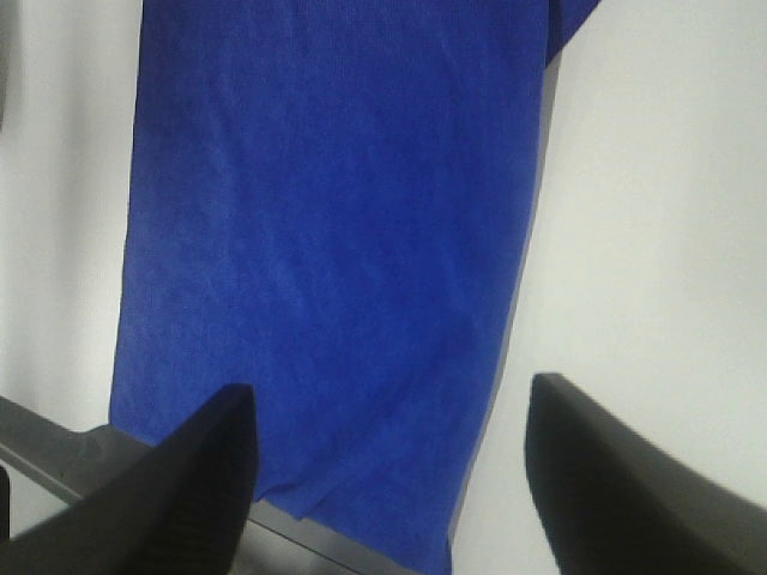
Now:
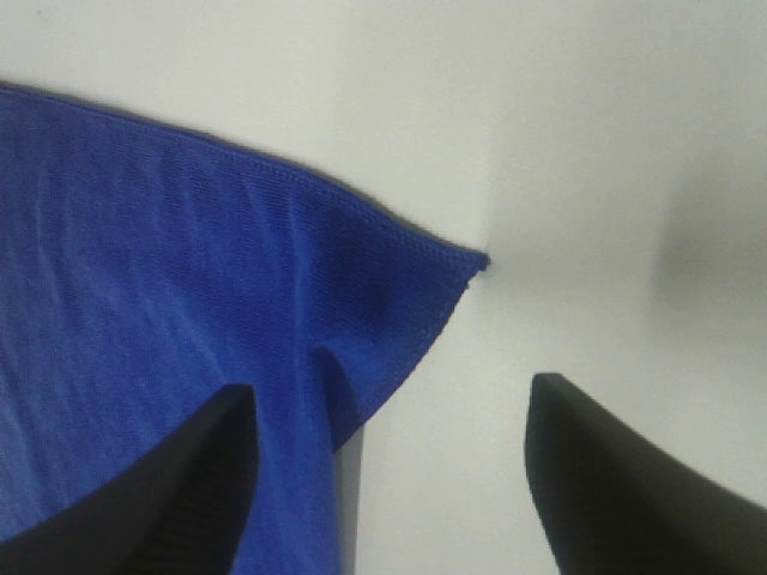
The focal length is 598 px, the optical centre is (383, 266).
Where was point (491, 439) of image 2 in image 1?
[665, 27]
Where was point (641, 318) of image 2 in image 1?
out of view
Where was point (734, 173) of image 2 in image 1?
out of view
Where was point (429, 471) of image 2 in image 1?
[614, 70]
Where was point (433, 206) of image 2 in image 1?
out of view
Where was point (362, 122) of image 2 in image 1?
out of view
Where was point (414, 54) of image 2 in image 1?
out of view
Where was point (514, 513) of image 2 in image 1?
[679, 77]
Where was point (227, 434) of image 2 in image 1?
on the gripper
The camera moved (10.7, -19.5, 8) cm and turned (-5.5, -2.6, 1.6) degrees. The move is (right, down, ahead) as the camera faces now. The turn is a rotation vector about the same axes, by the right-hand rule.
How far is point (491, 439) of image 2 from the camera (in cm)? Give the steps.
Same point in image 1: (665, 27)
Lens distortion: small
Without the rotation = (665, 27) rotated by (5.5, 2.6, -1.6) degrees = (705, -58)
Disparity in y = -58 - 439 = -497 px
Pixels from centre = -58 - 266 = -324 px
Depth = (focal length · move down - pixels from centre · move ahead) / disparity = (598 · (-19.5) - (-324) · 8) / (-497) = (-11661 - (-2592)) / (-497) = -9069 / (-497) = 18.2 cm
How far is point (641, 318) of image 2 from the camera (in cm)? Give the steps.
Same point in image 1: out of view, so can't triangulate
Estimated depth ≈ 15.5 cm
